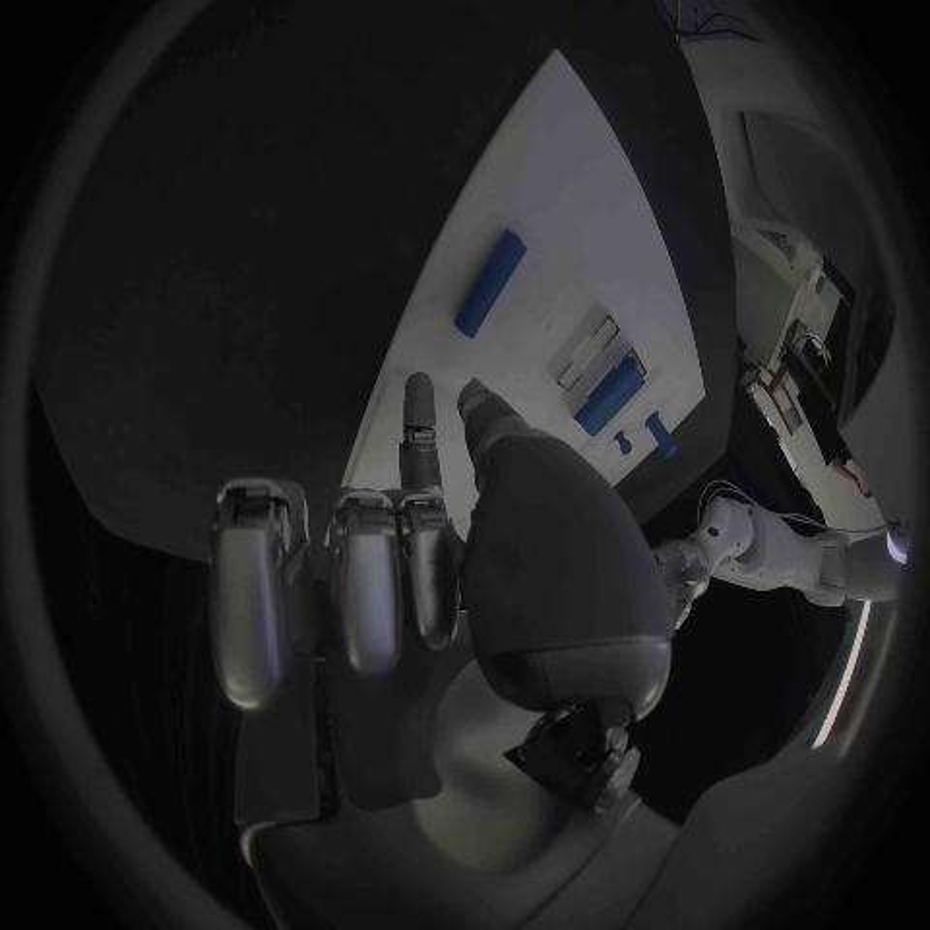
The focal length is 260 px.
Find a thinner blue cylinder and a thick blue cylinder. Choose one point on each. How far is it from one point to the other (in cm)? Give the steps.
Thinner blue cylinder: pixel (508, 250), depth ≈ 11.4 cm
Thick blue cylinder: pixel (620, 382), depth ≈ 17.5 cm
Gap across the image ≈ 10.7 cm
Depth gap = 17.5 - 11.4 = 6.1 cm
Straight-line distance = sqrt(gap across the image^2 + depth gap^2) = sqrt(10.7^2 + 6.1^2) = 12.3 cm
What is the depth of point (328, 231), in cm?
10.0
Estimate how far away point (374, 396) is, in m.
0.173
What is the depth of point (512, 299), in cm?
14.6
